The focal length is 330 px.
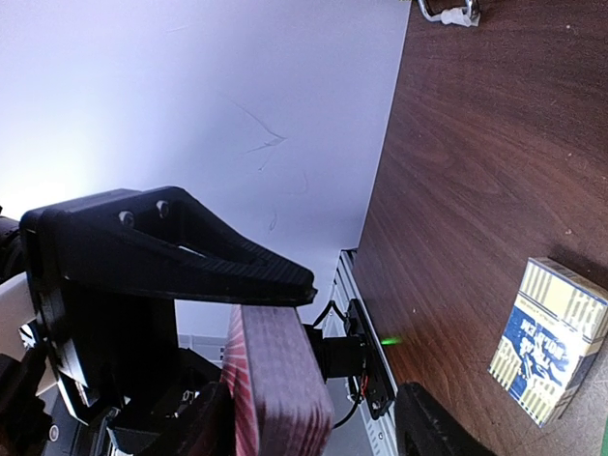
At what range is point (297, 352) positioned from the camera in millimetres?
73

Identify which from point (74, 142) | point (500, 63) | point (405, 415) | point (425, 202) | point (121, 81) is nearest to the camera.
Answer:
point (405, 415)

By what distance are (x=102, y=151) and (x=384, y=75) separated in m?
0.472

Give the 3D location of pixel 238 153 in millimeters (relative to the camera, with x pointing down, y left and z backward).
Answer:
(-119, 105, -508)

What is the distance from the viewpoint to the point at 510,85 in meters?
0.208

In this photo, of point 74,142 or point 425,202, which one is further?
point 74,142

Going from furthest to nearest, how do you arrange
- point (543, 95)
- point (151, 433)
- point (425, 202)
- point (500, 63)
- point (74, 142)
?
1. point (74, 142)
2. point (425, 202)
3. point (500, 63)
4. point (543, 95)
5. point (151, 433)

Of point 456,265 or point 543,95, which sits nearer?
point 543,95

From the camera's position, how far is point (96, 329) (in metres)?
0.102

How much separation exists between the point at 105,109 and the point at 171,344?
0.451 m

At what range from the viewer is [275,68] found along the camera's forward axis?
44.3 centimetres

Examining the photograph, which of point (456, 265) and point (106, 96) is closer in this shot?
point (456, 265)

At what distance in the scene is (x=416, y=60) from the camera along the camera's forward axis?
1.172 ft

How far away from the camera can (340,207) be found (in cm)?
57.9

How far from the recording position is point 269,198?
556mm

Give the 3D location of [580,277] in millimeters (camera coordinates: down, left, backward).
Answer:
(29, -162, -143)

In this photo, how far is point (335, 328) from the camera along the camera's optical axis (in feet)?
2.024

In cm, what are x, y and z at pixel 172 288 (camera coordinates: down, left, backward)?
(1.7, 3.8, -8.8)

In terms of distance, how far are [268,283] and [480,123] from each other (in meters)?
0.252

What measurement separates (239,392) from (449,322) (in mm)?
268

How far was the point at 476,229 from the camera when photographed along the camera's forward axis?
0.845 feet

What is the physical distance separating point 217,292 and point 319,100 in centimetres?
43.9

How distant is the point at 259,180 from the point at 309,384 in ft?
1.618
